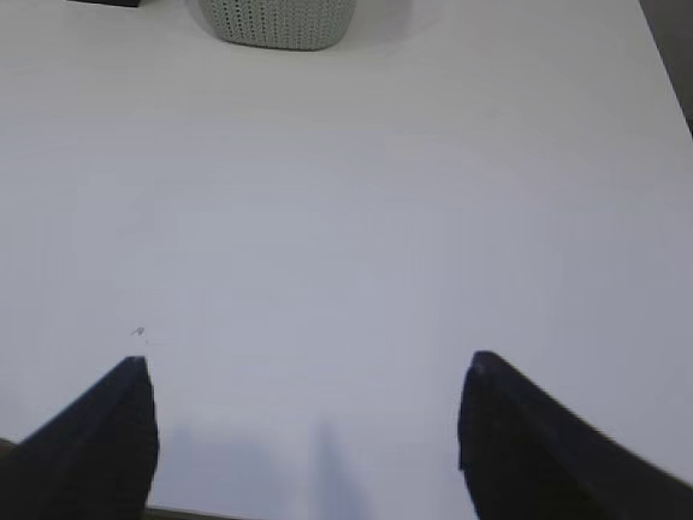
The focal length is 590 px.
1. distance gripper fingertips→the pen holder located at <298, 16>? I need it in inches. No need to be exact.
17 inches
